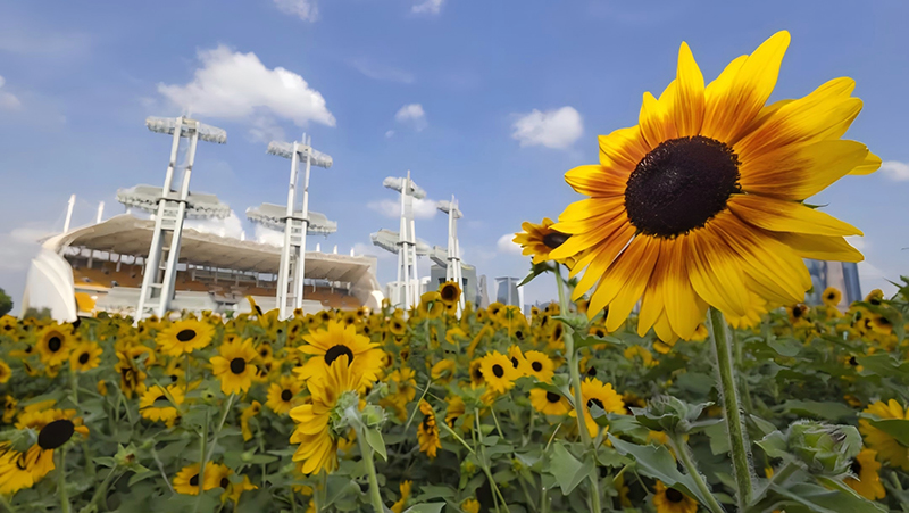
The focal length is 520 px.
the dark brown flower center at x=681, y=185 camera depth: 212 millimetres
the sunflower at x=711, y=198 to the yellow petal at x=787, y=216 straight line: 27 millimetres
measured depth of pixel x=717, y=131: 221 millimetres
estimated depth of the yellow petal at x=787, y=216: 197 millimetres
the sunflower at x=711, y=198 depth from viewpoint: 212 millimetres
